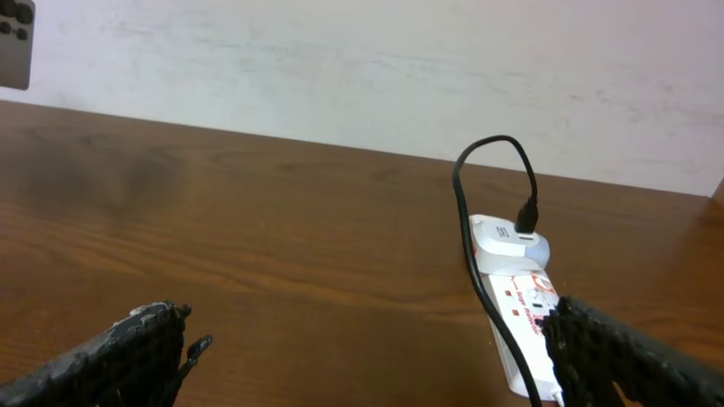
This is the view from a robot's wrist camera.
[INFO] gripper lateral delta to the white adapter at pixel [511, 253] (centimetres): right by 13.8
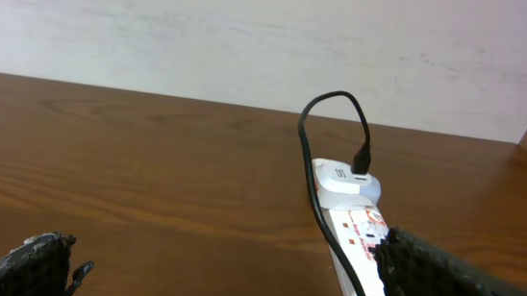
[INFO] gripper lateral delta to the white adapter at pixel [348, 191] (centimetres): right by 13.8
